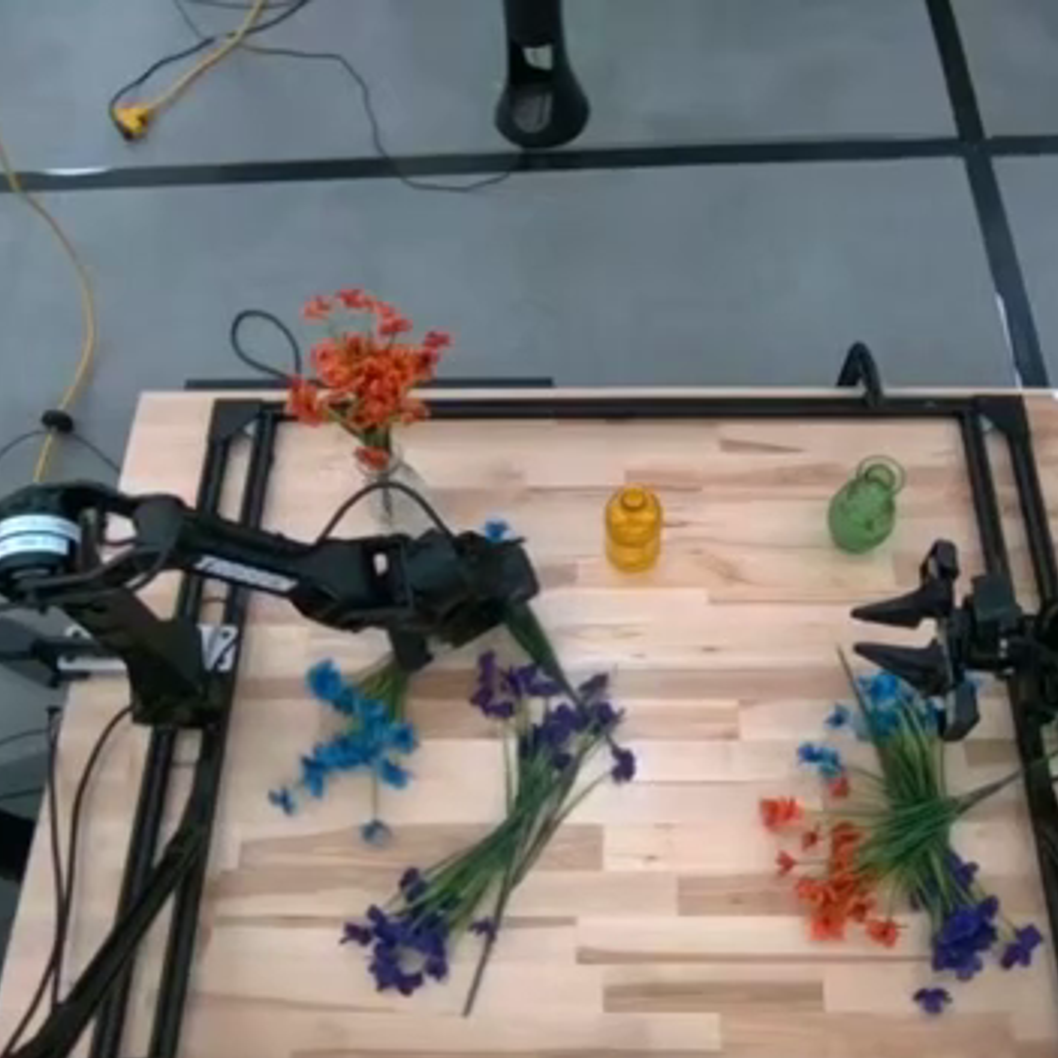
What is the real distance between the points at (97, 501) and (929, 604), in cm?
70.4
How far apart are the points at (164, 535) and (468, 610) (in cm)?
34.0
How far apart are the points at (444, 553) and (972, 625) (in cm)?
47.2
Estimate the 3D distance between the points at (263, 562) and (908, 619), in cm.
57.6
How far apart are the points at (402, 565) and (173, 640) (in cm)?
23.1
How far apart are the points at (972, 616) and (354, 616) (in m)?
0.55
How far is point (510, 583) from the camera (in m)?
0.97
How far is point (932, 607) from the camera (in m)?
0.89
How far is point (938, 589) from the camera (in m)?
0.87
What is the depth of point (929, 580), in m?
0.87
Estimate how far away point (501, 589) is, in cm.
97.8
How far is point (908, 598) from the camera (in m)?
0.88
